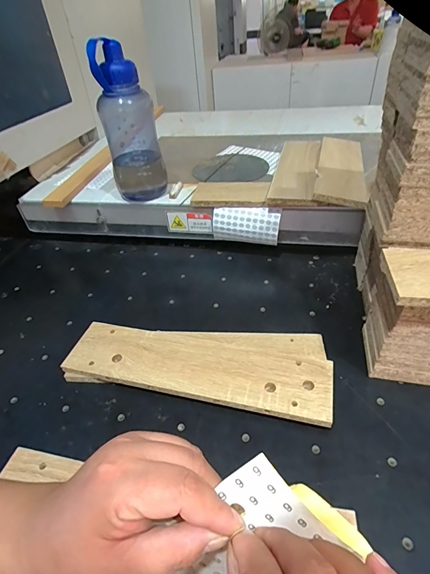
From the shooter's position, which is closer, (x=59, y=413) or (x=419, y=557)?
(x=419, y=557)

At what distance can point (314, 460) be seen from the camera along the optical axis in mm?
382

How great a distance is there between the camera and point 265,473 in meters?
0.181

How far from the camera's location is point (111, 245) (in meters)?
0.784

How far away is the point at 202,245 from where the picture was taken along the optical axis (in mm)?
742

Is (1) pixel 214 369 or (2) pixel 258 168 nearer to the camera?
(1) pixel 214 369

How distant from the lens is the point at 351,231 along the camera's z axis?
0.638 meters

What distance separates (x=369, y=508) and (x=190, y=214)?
21.66 inches

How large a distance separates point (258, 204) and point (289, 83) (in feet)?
6.599

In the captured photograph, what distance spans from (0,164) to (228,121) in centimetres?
71.3

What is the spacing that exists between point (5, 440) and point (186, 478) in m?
0.377

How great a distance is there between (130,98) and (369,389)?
2.086 ft

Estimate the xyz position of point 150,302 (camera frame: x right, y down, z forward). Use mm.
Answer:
(-122, 28, 628)

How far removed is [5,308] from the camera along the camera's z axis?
0.646 m

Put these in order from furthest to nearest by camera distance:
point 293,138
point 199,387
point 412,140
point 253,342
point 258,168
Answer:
point 293,138 > point 258,168 > point 253,342 > point 199,387 > point 412,140

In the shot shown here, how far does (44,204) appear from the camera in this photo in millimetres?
765

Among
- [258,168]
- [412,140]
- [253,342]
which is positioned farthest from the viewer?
[258,168]

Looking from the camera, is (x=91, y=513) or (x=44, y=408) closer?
(x=91, y=513)

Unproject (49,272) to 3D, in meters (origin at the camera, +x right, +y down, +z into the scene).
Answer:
(-0.365, -0.031, 0.735)

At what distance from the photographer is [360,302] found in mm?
575

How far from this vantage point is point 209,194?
26.32 inches

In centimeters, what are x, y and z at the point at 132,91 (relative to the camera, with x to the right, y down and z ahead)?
(-15.2, -35.7, 60.9)

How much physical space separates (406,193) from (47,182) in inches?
32.35
